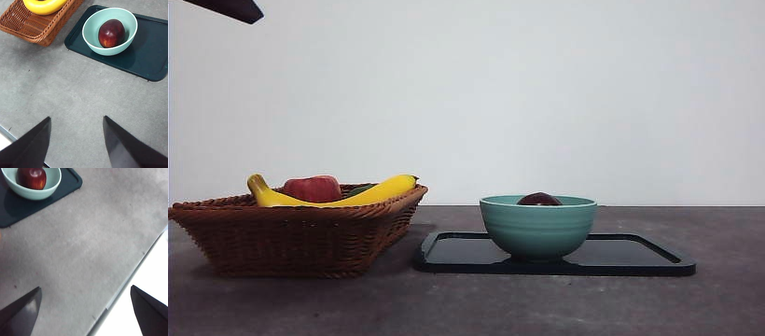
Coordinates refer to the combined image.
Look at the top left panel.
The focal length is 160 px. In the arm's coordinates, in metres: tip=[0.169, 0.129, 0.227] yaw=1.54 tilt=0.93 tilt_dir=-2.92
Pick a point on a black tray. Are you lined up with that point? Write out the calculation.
Black tray: pixel (157, 52)
Going straight down, the gripper lands at: (110, 152)
Gap right in the picture ≈ 0.126 m
Gap up in the picture ≈ 0.203 m
Picture right, in the arm's axes = (cos(yaw), sin(yaw)) = (cos(1.54), sin(1.54)) = (0.031, 1.000)
Picture up, in the arm's axes = (-sin(yaw), cos(yaw)) = (-1.000, 0.031)
Move = gap right × picture right + gap up × picture up = 0.126 × (0.031, 1.000) + 0.203 × (-1.000, 0.031) = (-0.199, 0.132) m
Goal = tip + move = (0.169, 0.129) + (-0.199, 0.132) = (-0.030, 0.261) m
Distance to move = √((-0.199)² + 0.132²) = 0.239 m
Lined up (within 0.02 m)? 0.239 ≥ 0.02, so no
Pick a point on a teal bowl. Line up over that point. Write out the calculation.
Teal bowl: pixel (91, 39)
Going straight down, the gripper lands at: (110, 152)
Gap right in the picture ≈ -0.015 m
Gap up in the picture ≈ 0.252 m
Picture right, in the arm's axes = (cos(yaw), sin(yaw)) = (cos(1.54), sin(1.54)) = (0.031, 1.000)
Picture up, in the arm's axes = (-sin(yaw), cos(yaw)) = (-1.000, 0.031)
Move = gap right × picture right + gap up × picture up = -0.015 × (0.031, 1.000) + 0.252 × (-1.000, 0.031) = (-0.252, -0.007) m
Goal = tip + move = (0.169, 0.129) + (-0.252, -0.007) = (-0.083, 0.122) m
Distance to move = √((-0.252)² + (-0.007)²) = 0.252 m
Lined up before moving (within 0.02 m)? 0.252 ≥ 0.02, so no
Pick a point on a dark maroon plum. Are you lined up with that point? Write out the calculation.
Dark maroon plum: pixel (111, 33)
Going straight down, the gripper lands at: (110, 152)
Gap right in the picture ≈ 0.033 m
Gap up in the picture ≈ 0.233 m
Picture right, in the arm's axes = (cos(yaw), sin(yaw)) = (cos(1.54), sin(1.54)) = (0.031, 1.000)
Picture up, in the arm's axes = (-sin(yaw), cos(yaw)) = (-1.000, 0.031)
Move = gap right × picture right + gap up × picture up = 0.033 × (0.031, 1.000) + 0.233 × (-1.000, 0.031) = (-0.232, 0.040) m
Goal = tip + move = (0.169, 0.129) + (-0.232, 0.040) = (-0.063, 0.169) m
Distance to move = √((-0.232)² + 0.040²) = 0.235 m
Lined up (within 0.02 m)? 0.235 ≥ 0.02, so no
